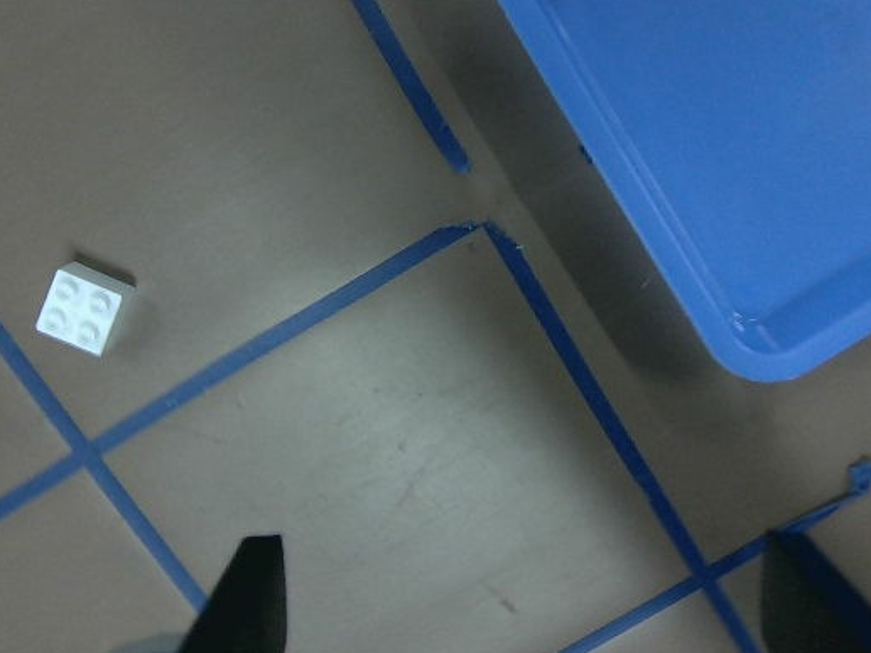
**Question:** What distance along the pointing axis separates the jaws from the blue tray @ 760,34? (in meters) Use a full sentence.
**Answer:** To be level with the blue tray @ 760,34, the gripper must still advance 0.21 m.

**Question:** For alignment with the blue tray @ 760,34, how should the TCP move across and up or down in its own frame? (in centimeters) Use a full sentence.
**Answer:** The alignment correction needed for the blue tray @ 760,34 in the gripper's frame is 12 cm right and 14 cm up.

